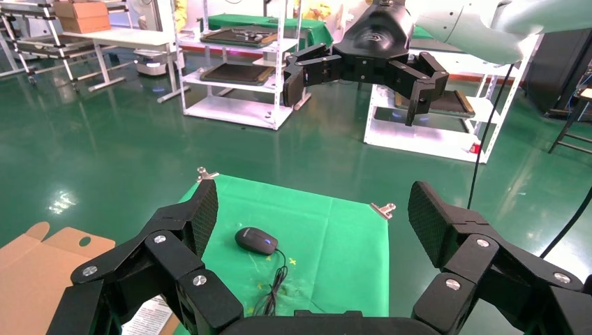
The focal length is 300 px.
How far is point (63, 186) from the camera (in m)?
1.925
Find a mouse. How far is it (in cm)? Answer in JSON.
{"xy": [255, 241], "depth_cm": 70.3}
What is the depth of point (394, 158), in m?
2.404
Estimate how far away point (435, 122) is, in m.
2.899
